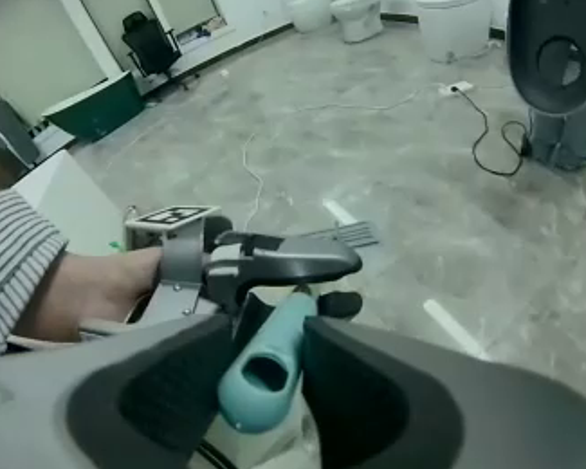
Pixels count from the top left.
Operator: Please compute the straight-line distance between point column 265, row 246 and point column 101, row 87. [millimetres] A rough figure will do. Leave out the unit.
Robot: 3606
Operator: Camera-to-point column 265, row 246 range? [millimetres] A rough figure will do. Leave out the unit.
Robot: 202
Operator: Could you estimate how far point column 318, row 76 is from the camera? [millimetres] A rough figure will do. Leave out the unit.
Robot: 2054
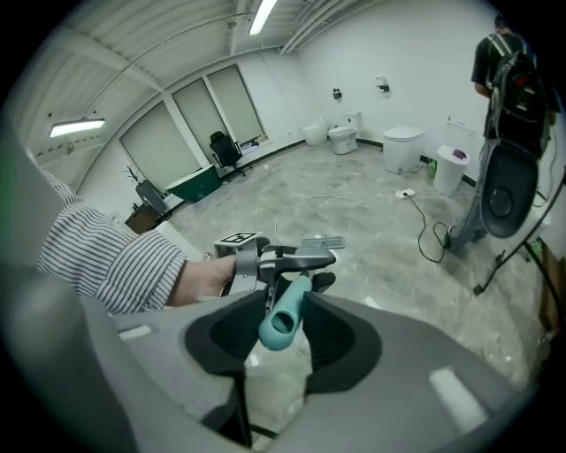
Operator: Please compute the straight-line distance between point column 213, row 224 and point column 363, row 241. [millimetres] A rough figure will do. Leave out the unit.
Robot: 1879
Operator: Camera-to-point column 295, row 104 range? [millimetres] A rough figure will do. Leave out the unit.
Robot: 2829
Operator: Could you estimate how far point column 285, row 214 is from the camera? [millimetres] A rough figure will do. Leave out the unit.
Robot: 1445
